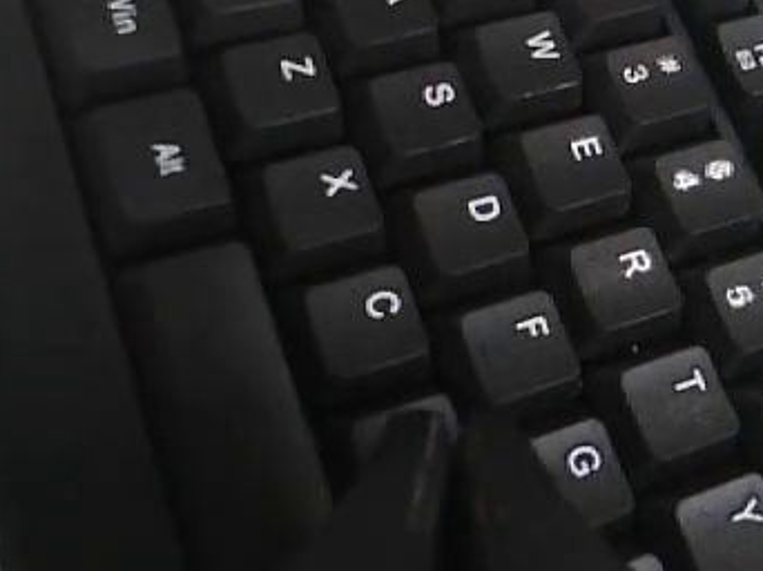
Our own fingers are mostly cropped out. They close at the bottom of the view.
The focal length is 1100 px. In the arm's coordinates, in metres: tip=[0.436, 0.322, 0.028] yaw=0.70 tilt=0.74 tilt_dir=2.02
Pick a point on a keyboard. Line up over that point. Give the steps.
Keyboard: at (353, 97)
Where the gripper would land: (411, 563)
Gap right in the picture ≈ -0.009 m
Gap up in the picture ≈ 0.067 m
Picture right, in the arm's axes = (cos(yaw), sin(yaw)) = (cos(0.70), sin(0.70)) = (0.765, 0.644)
Picture up, in the arm's axes = (-sin(yaw), cos(yaw)) = (-0.644, 0.765)
Move = gap right × picture right + gap up × picture up = -0.009 × (0.765, 0.644) + 0.067 × (-0.644, 0.765) = (-0.050, 0.045) m
New position = tip + move = (0.436, 0.322) + (-0.050, 0.045) = (0.386, 0.367) m
Distance to move = √((-0.050)² + 0.045²) = 0.067 m
Lined up before the move (within 0.02 m)? 0.067 ≥ 0.02, so no
